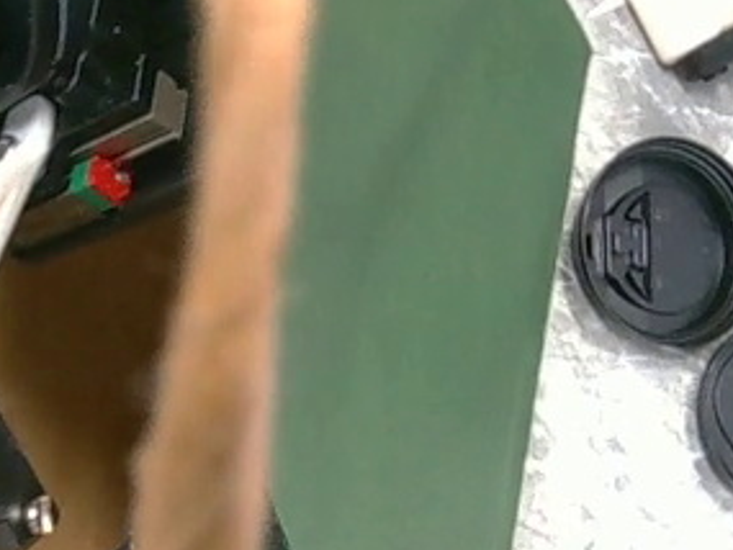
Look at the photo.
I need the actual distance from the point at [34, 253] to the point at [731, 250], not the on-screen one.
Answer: Around 379mm
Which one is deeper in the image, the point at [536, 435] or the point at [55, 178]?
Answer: The point at [536, 435]
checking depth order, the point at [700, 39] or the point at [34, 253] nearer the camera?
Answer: The point at [34, 253]
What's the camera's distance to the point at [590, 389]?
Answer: Around 460mm
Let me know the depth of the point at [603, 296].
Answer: Around 458mm
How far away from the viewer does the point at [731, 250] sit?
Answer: Around 479mm
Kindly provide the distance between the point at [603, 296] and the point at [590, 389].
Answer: Around 41mm
